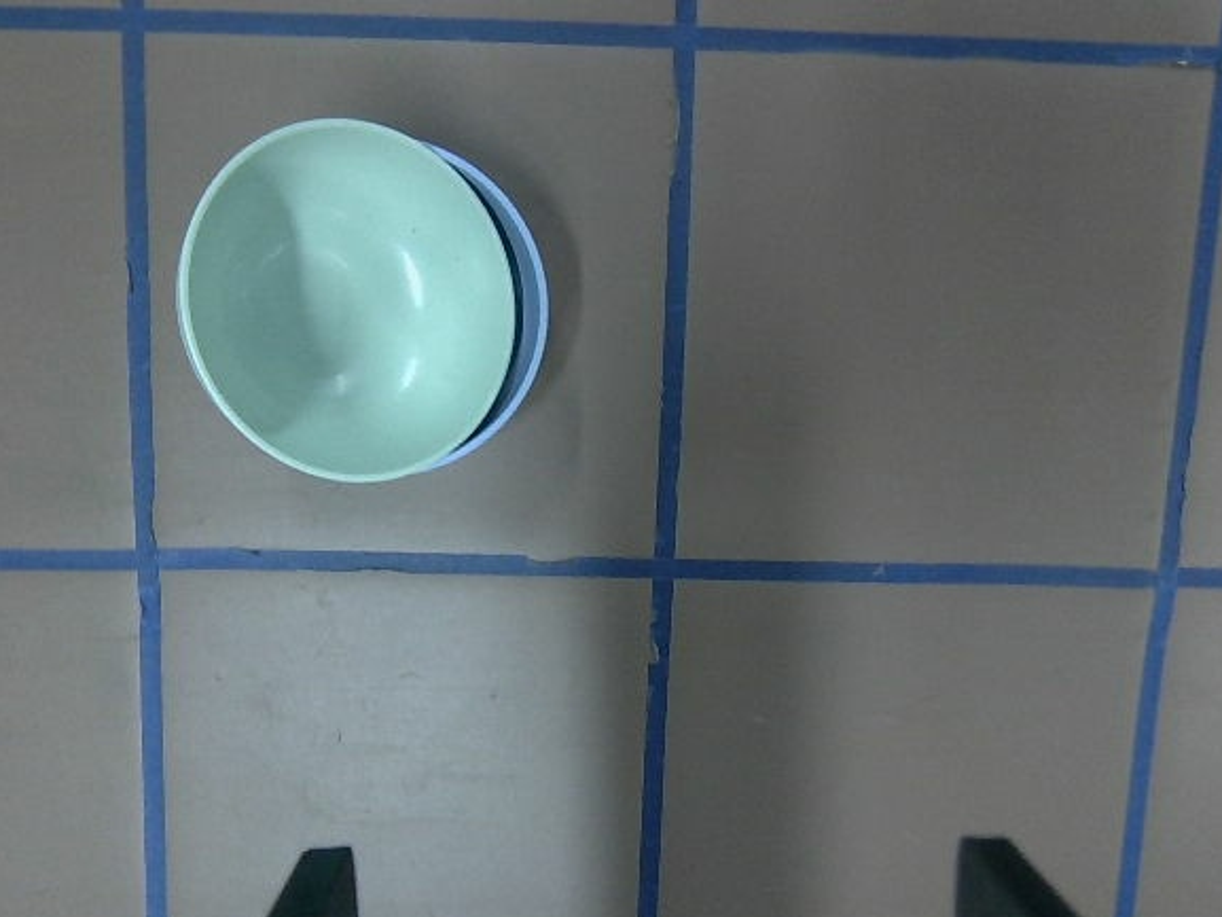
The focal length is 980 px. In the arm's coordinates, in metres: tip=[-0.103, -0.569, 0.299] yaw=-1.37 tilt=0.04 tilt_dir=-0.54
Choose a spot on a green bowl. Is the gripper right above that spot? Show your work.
Green bowl: at (348, 295)
Where the gripper would land: (586, 581)
Offset right in the picture: about -0.103 m
Offset up in the picture: about 0.133 m
Picture right, in the arm's axes = (cos(yaw), sin(yaw)) = (cos(-1.37), sin(-1.37)) = (0.199, -0.980)
Picture up, in the arm's axes = (-sin(yaw), cos(yaw)) = (0.980, 0.199)
Move = offset right * picture right + offset up * picture up = -0.103 * (0.199, -0.980) + 0.133 * (0.980, 0.199) = (0.110, 0.127) m
Target = tip + move = (-0.103, -0.569) + (0.110, 0.127) = (0.007, -0.442) m
Length of the move = sqrt(0.110^2 + 0.127^2) = 0.168 m
Lined up (within 0.02 m)? 0.168 >= 0.02, so no
